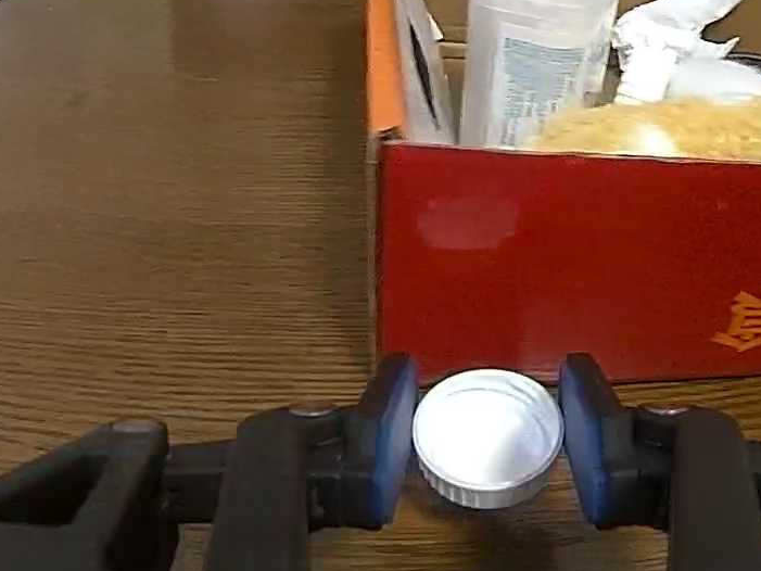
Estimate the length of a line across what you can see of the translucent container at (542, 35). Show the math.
Real size ~ 4.8 cm
Edge pixels: (467, 32), (608, 47)
Apparent size = sqrt((608 - 467)**2 + (47 - 32)**2) = 142 px
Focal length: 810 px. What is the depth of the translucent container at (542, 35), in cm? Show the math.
Depth = focal length * real size / apparent size = 810 * 4.8 / 142 = 27.4 cm
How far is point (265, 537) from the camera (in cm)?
7.0
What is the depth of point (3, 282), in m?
0.22
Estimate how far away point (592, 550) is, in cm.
16.5
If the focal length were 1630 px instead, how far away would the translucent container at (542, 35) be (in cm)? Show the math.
Depth = focal length * real size / apparent size = 1630 * 4.8 / 142 = 55.1 cm
